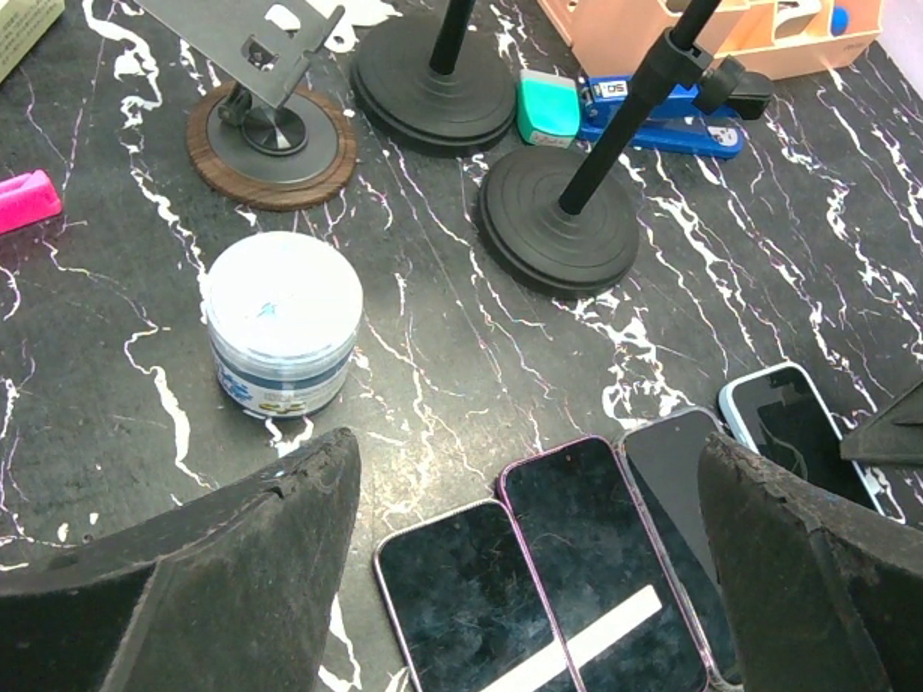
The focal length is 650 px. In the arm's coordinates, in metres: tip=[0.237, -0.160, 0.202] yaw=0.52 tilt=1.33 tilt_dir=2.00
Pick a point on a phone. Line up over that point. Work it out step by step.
Phone: at (565, 488)
Going straight down, the gripper lands at: (392, 559)
Error right in the picture ≈ 0.088 m
Error up in the picture ≈ 0.043 m
Picture right, in the arm's axes = (cos(yaw), sin(yaw)) = (cos(0.52), sin(0.52)) = (0.868, 0.497)
Picture up, in the arm's axes = (-sin(yaw), cos(yaw)) = (-0.497, 0.868)
Move = error right * picture right + error up * picture up = 0.088 * (0.868, 0.497) + 0.043 * (-0.497, 0.868) = (0.055, 0.081) m
Target = tip + move = (0.237, -0.160) + (0.055, 0.081) = (0.292, -0.079) m
Length of the move = sqrt(0.055^2 + 0.081^2) = 0.098 m
Lined up already (within 0.02 m)? 0.098 >= 0.02, so no
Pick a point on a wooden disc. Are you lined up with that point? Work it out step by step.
Wooden disc: at (269, 195)
Going straight down, the gripper lands at: (392, 559)
Error right in the picture ≈ -0.088 m
Error up in the picture ≈ 0.193 m
Picture right, in the arm's axes = (cos(yaw), sin(yaw)) = (cos(0.52), sin(0.52)) = (0.868, 0.497)
Picture up, in the arm's axes = (-sin(yaw), cos(yaw)) = (-0.497, 0.868)
Move = error right * picture right + error up * picture up = -0.088 * (0.868, 0.497) + 0.193 * (-0.497, 0.868) = (-0.172, 0.124) m
Target = tip + move = (0.237, -0.160) + (-0.172, 0.124) = (0.065, -0.036) m
Length of the move = sqrt((-0.172)^2 + 0.124^2) = 0.212 m
Lined up (within 0.02 m)? 0.212 >= 0.02, so no
